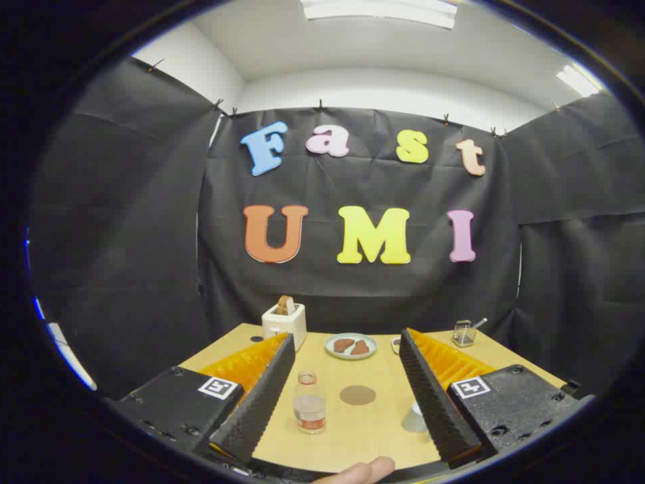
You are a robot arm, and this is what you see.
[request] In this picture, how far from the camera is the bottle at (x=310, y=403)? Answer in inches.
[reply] It's 10.3 in away.
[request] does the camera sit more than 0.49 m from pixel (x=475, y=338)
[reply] yes
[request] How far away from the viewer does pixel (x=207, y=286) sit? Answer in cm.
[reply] It's 100.6 cm away.
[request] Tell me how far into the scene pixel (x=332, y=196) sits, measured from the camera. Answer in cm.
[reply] Roughly 100.2 cm from the viewpoint.
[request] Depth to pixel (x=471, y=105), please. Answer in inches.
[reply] Looks like 41.1 in.
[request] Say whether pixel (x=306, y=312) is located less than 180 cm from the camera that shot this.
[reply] yes
